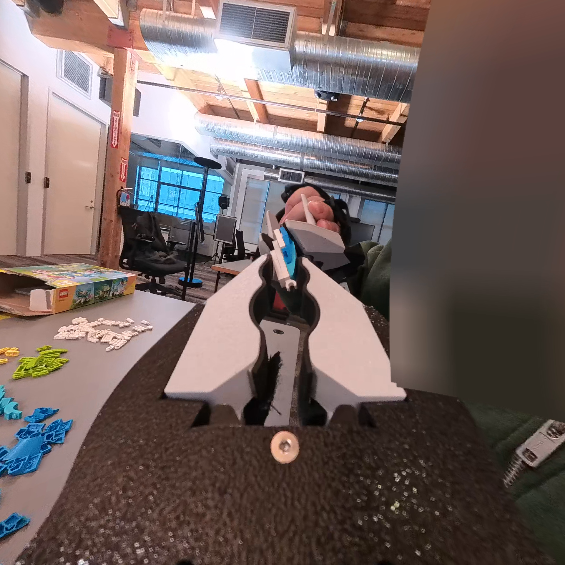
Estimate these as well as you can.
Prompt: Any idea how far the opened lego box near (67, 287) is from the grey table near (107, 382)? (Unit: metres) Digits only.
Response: 0.33

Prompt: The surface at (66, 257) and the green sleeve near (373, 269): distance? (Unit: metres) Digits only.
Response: 5.17

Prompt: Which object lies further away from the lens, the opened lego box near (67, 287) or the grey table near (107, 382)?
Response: opened lego box

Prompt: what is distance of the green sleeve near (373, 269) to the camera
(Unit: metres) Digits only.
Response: 0.35

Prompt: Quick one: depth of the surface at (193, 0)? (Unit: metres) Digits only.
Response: 2.57

